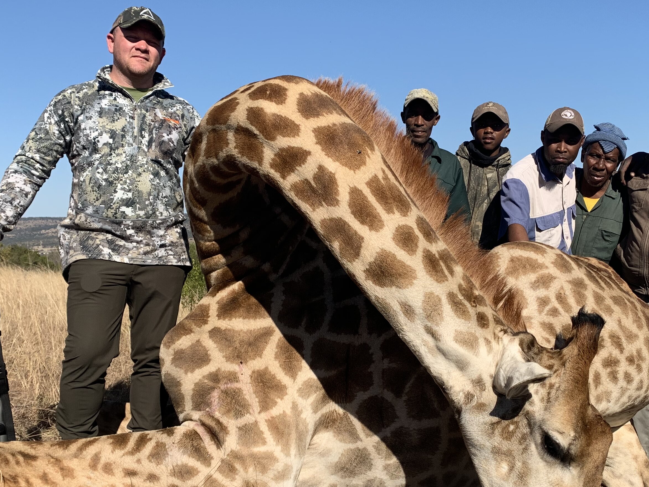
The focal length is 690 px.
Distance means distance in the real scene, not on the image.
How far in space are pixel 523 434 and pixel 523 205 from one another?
2482mm

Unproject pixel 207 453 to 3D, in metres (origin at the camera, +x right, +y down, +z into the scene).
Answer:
(-0.60, 1.09, 3.54)

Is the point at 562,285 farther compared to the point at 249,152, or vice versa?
the point at 562,285

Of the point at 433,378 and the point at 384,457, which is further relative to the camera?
the point at 384,457

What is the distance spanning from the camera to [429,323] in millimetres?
2992

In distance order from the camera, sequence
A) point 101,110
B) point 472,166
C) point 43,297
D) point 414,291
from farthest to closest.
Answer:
point 43,297 → point 472,166 → point 101,110 → point 414,291

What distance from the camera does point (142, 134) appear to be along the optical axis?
14.9 feet

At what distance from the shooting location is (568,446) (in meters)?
2.94

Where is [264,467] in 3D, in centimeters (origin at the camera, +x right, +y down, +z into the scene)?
(-31, 115, 351)

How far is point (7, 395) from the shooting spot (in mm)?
4301

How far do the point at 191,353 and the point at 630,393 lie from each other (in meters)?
2.56

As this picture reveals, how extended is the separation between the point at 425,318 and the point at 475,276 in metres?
0.41

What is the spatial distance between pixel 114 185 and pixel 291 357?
162 centimetres

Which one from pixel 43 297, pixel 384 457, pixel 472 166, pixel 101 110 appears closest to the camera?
pixel 384 457

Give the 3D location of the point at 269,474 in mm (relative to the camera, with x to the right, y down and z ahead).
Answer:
(-280, 1193, 3503)

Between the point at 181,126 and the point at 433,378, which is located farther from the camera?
the point at 181,126

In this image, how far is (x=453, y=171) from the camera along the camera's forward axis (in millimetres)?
6192

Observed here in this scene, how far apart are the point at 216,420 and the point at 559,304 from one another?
2.05 metres

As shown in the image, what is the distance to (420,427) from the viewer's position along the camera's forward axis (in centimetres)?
371

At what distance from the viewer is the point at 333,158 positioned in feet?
10.2

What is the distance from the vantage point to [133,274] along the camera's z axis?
4.43 metres

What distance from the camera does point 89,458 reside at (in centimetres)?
355

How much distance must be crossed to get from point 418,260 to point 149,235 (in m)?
2.10
